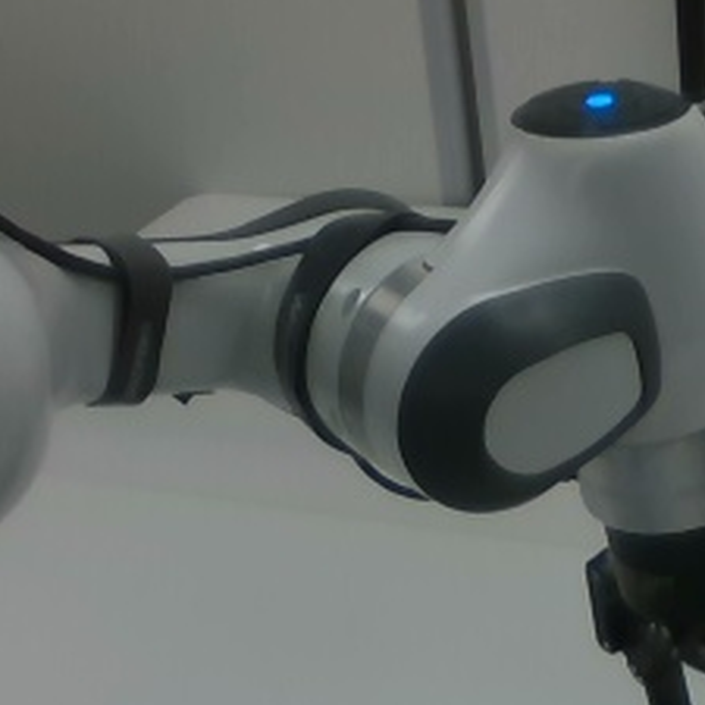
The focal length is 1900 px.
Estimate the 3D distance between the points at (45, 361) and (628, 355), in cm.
22.2
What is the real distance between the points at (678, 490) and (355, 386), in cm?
14.9
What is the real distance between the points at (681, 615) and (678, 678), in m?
0.119
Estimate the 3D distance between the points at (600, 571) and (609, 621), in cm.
3.2
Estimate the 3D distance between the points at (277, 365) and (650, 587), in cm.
19.1
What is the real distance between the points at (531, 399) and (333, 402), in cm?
8.5
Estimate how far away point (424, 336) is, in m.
0.696
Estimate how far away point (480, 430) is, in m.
0.700
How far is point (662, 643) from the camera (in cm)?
88.8
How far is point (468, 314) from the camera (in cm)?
69.6
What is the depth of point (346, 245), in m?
0.757
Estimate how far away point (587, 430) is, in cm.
72.2
